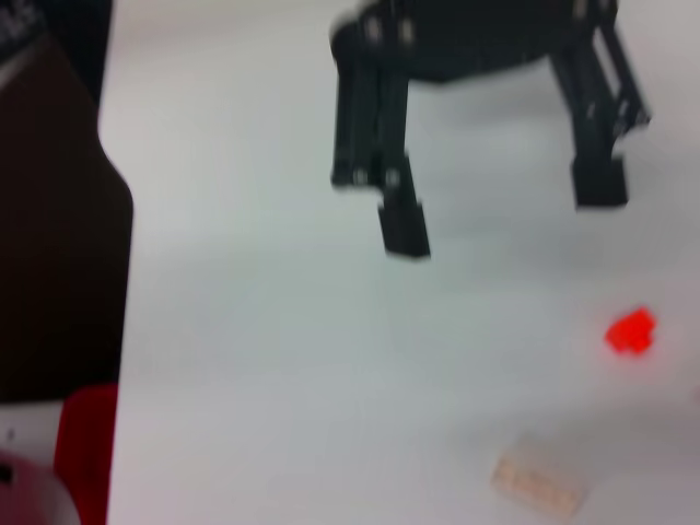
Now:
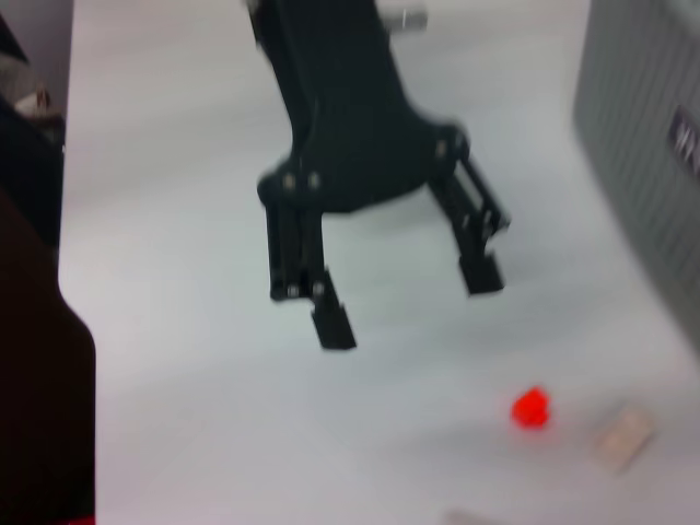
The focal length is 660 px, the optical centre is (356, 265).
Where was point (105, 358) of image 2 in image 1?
[143, 219]
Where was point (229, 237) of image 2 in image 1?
[290, 98]
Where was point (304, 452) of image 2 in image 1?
[355, 348]
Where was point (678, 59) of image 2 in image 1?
out of view
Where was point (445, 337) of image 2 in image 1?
[534, 238]
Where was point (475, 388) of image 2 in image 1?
[563, 301]
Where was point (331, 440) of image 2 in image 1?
[387, 339]
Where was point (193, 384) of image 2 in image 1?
[237, 259]
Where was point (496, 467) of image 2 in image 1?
[578, 393]
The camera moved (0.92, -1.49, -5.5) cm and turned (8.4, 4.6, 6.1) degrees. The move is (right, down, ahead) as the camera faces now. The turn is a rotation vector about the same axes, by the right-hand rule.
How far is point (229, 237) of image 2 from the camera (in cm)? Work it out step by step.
Same point in image 1: (290, 98)
Lens distortion: small
With the camera's turn undone = (290, 98) rotated by (-8.4, -4.6, -6.1) degrees = (226, 207)
Shift in y = 207 - 237 = -30 px
Pixels from centre = 207 - 265 = -58 px
Depth = (focal length × move down - pixels from centre × move ahead) / shift = (660 × (-1.49) - (-58) × (-5.5)) / (-30) = (-983.4 - 319) / (-30) = -1302.4 / (-30) = 43.4 cm
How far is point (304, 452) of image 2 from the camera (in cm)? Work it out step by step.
Same point in image 1: (355, 348)
Lens distortion: small
With the camera's turn undone = (355, 348) rotated by (-8.4, -4.6, -6.1) degrees = (315, 452)
Shift in x = 315 - 304 = 11 px
Pixels from centre = 315 - 356 = -41 px
Depth = (focal length × move right - pixels from centre × move ahead) / shift = (660 × 0.92 - (-41) × (-5.5)) / 11 = (607.2 - 225.5) / 11 = 381.7 / 11 = 34.7 cm
